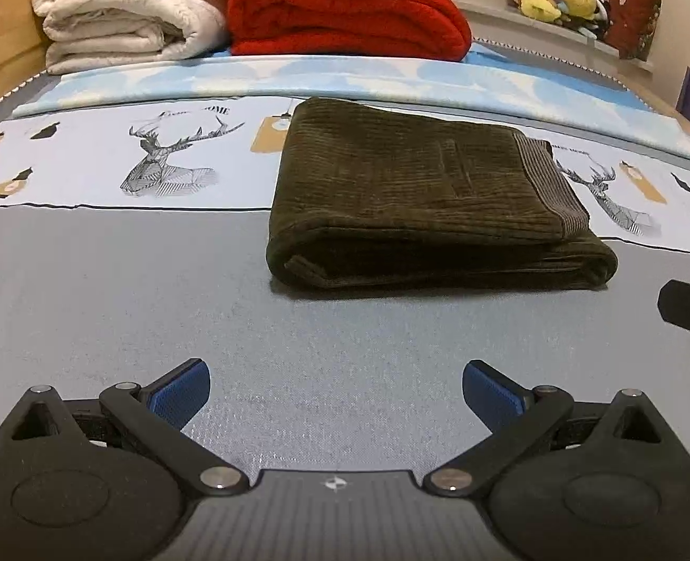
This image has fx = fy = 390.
depth to the spot at [547, 43] - 42.9 inches.
the spot at [68, 39]/the spot at [636, 108] farther from lens - The spot at [636, 108].
closest to lens, the spot at [434, 408] or the spot at [306, 273] - The spot at [434, 408].
